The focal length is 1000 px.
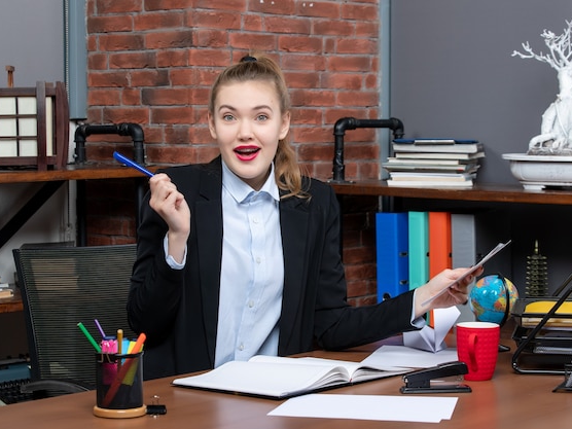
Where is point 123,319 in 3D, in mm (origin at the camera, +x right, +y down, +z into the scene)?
(-417, 270, 2584)

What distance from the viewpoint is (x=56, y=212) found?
3811 millimetres

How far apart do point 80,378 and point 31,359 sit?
0.13 meters

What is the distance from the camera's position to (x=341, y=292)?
93.4 inches

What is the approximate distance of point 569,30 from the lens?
3263 mm

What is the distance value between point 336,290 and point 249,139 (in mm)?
420

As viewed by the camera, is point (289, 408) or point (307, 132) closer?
point (289, 408)

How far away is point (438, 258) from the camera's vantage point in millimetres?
3423

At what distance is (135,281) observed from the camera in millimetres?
2188

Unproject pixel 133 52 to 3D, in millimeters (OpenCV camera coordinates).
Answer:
(-553, -585, 3637)

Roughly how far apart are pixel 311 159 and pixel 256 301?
1.55 meters

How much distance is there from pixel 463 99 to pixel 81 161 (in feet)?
4.65

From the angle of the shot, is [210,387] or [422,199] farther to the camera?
[422,199]

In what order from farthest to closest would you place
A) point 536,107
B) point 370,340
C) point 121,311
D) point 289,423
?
point 536,107 → point 121,311 → point 370,340 → point 289,423

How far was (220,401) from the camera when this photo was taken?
172 cm

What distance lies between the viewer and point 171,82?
11.5ft

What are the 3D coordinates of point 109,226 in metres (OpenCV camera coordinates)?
(-0.67, 0.05, 3.82)

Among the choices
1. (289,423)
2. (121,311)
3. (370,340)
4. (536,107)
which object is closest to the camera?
(289,423)

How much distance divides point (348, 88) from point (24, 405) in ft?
7.83

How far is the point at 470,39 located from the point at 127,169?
52.5 inches

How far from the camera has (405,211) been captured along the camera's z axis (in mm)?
3949

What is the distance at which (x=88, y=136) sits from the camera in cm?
376

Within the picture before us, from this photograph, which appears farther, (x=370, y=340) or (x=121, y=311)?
(x=121, y=311)
